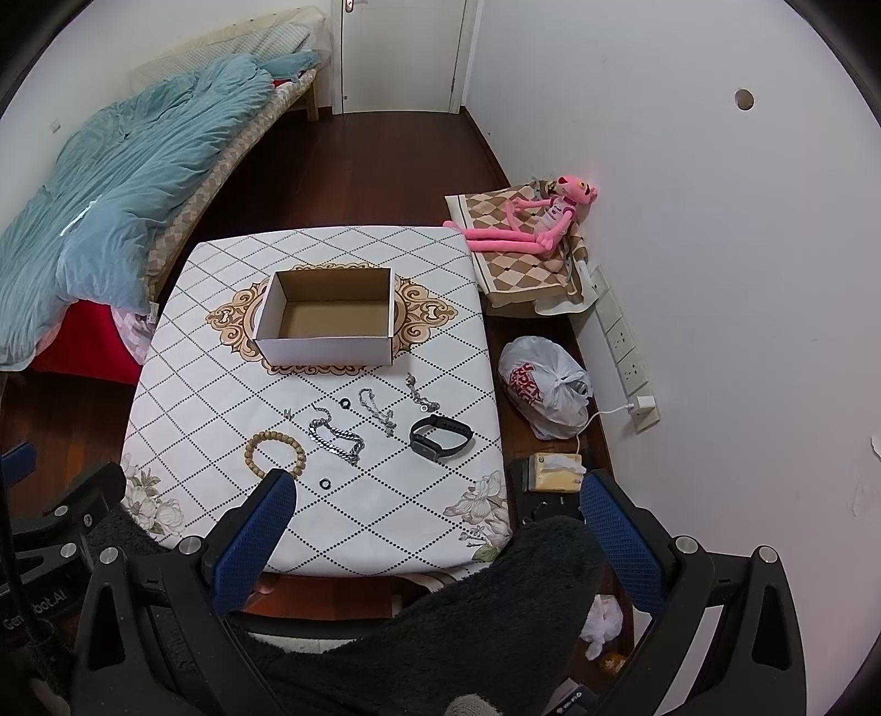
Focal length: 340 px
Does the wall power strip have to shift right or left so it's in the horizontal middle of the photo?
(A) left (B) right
(A)
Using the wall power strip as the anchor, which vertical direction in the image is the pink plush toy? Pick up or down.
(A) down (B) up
(B)
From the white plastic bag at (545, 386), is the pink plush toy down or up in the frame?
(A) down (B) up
(B)
